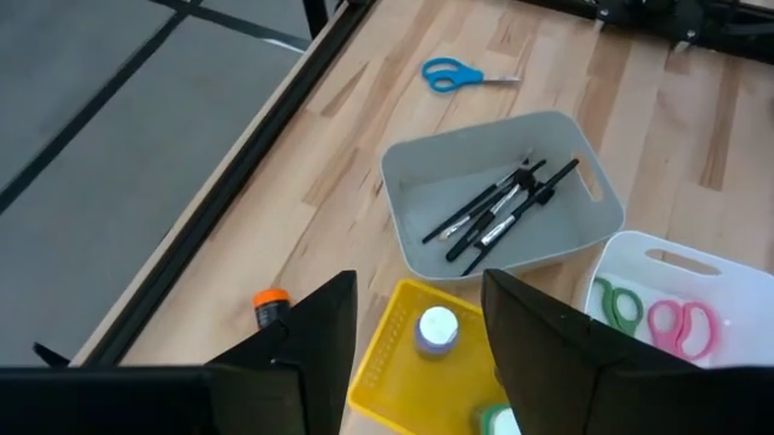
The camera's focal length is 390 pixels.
To close the horizontal gap between the scissors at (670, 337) and the gripper by moving only the scissors, should it be shifted right or left?
(A) right
(B) left
Answer: (B)
Where should a highlight box go to cover the scissors, left or right?
(A) right
(B) left
Answer: (A)
